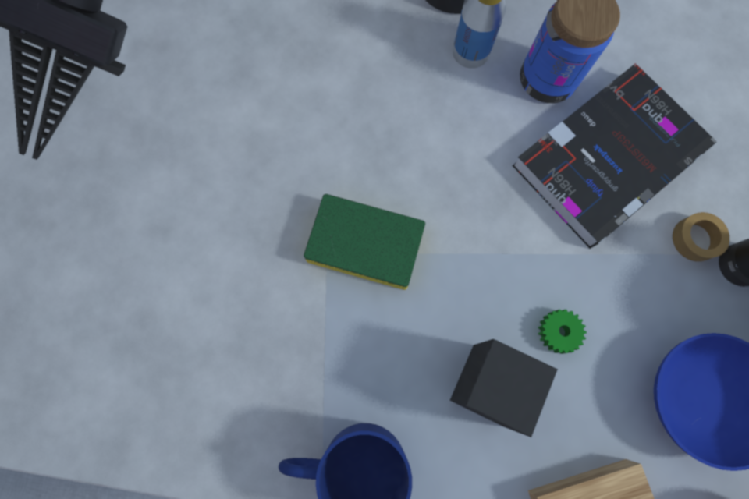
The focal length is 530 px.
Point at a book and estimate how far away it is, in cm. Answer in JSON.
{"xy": [613, 155], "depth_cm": 55.8}
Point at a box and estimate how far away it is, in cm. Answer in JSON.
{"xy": [504, 386], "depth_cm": 43.7}
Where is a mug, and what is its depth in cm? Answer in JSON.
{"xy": [357, 466], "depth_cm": 50.3}
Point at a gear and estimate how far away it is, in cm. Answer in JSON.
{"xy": [569, 328], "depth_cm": 52.4}
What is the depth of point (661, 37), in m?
0.621
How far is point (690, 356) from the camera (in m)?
0.525
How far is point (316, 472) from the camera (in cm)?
44.3
